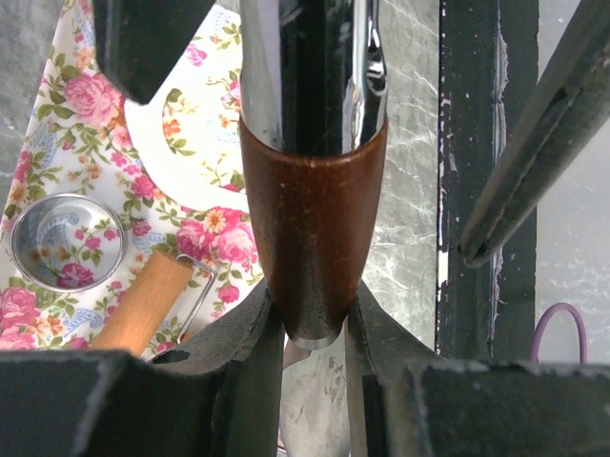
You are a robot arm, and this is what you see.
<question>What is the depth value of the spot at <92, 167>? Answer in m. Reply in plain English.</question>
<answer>It's roughly 0.292 m from the lens.</answer>
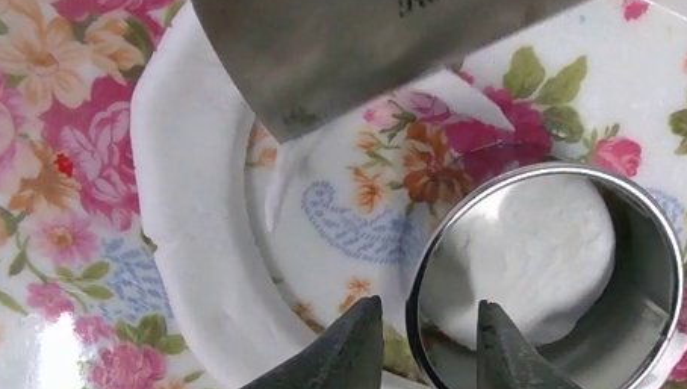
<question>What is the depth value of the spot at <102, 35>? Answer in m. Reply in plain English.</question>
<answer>It's roughly 0.150 m from the lens.</answer>
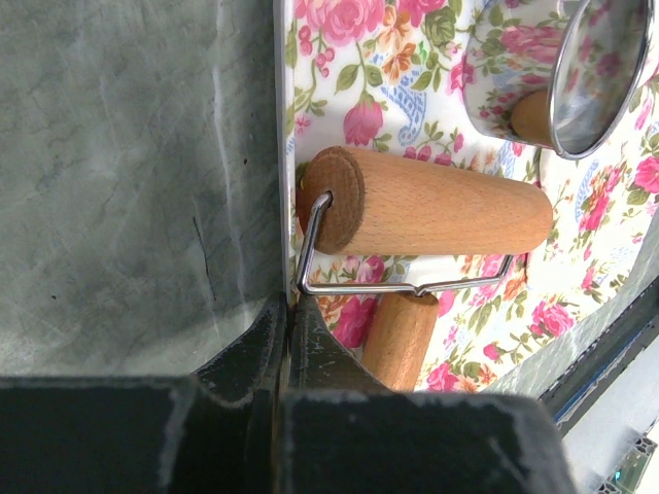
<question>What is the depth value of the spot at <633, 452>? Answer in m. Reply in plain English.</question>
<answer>It's roughly 0.821 m from the lens.</answer>
